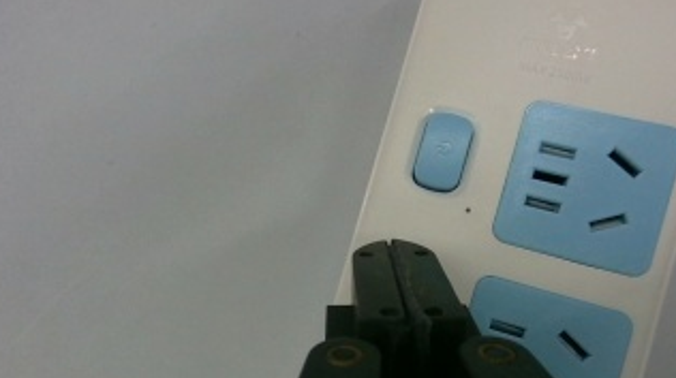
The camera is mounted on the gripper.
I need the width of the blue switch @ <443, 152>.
0.4 inches.
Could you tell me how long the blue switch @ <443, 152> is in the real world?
0.7 inches.
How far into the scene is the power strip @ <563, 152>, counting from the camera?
4.1 inches.
